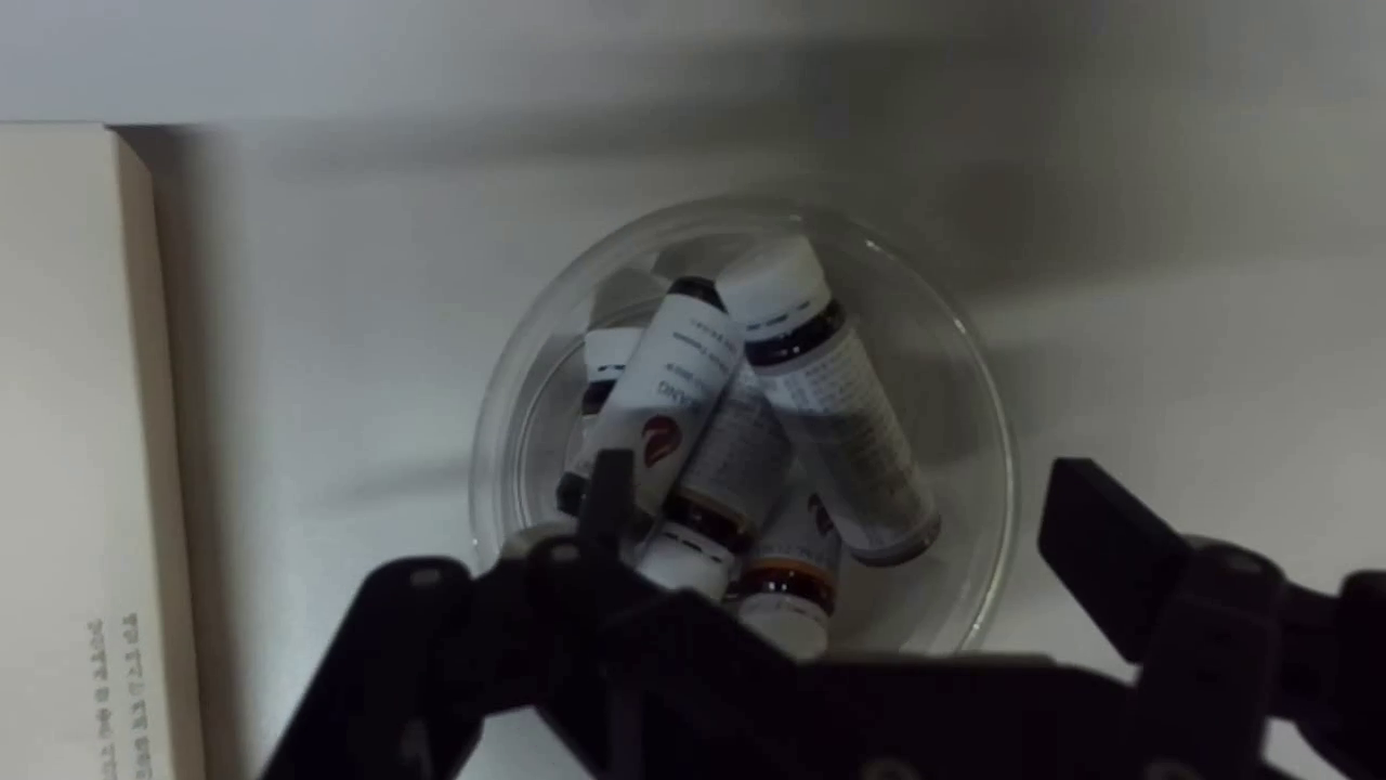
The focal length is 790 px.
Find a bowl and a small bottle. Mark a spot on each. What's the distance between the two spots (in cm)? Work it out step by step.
Bowl: at (916, 605), depth ~ 23.1 cm
Small bottle: at (806, 353), depth ~ 16.7 cm
Offset across the image ~ 8.1 cm
Depth offset = 23.1 - 16.7 = 6.4 cm
Distance = sqrt(offset across the image**2 + depth offset**2) = sqrt(8.1**2 + 6.4**2) = 10.3 cm
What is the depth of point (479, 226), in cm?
22.1
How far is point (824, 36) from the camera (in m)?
0.25
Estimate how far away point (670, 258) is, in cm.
23.0
